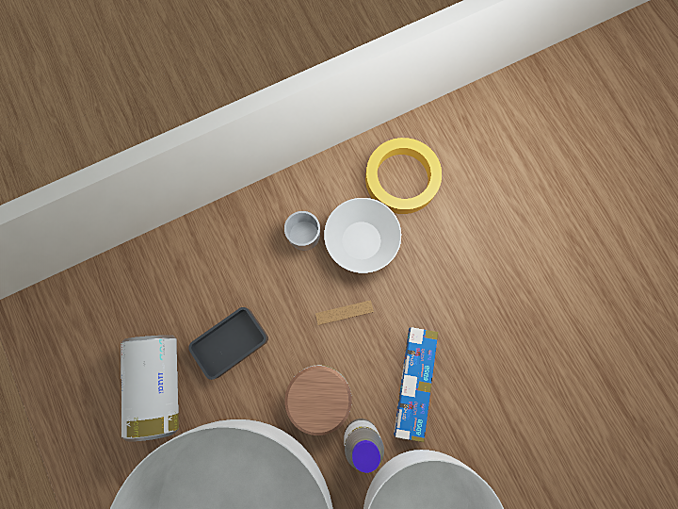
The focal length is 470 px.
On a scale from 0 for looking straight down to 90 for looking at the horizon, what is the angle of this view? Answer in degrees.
About 11 deg
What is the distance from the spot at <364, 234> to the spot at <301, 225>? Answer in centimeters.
About 9.0 centimetres
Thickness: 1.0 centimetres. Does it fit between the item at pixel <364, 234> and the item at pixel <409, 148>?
Yes
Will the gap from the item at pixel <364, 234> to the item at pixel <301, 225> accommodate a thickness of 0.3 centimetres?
Yes
